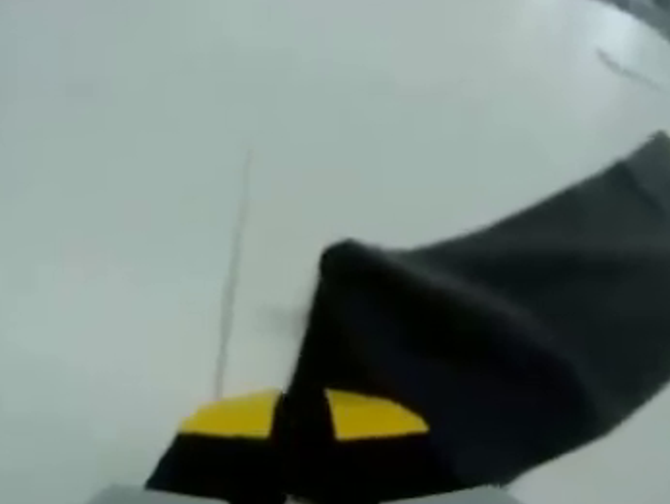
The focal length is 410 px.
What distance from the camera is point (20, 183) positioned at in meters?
0.16

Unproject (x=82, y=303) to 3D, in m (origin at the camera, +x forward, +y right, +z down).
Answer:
(0.130, -0.092, 0.021)

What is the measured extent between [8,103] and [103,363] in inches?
7.98

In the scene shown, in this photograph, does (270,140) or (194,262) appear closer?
(194,262)

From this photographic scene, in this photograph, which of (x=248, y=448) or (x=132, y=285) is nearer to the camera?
(x=248, y=448)

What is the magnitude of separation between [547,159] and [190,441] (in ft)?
0.82

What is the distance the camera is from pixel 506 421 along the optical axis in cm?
12.7

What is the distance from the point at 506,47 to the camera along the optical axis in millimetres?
355

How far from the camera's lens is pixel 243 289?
5.79 inches

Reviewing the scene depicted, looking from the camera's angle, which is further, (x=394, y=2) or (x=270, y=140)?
(x=394, y=2)

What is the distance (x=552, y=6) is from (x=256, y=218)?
72.8 centimetres

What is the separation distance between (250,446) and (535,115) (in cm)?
29.0

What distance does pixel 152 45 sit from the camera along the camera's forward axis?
0.826 feet

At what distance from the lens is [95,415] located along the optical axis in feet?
0.35

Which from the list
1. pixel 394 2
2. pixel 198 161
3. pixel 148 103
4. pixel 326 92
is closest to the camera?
pixel 198 161

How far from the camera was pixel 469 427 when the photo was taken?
0.411 ft

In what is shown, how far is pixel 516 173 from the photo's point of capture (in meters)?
0.22

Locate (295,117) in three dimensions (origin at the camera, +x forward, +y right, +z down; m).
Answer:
(0.217, -0.021, -0.074)

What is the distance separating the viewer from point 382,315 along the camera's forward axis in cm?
14.5

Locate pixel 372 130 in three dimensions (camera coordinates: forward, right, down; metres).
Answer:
(0.219, 0.021, -0.066)

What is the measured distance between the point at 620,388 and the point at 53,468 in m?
0.21

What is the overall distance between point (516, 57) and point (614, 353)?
0.31m

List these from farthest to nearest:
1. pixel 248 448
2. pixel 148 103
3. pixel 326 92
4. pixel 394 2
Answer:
pixel 394 2 → pixel 326 92 → pixel 148 103 → pixel 248 448
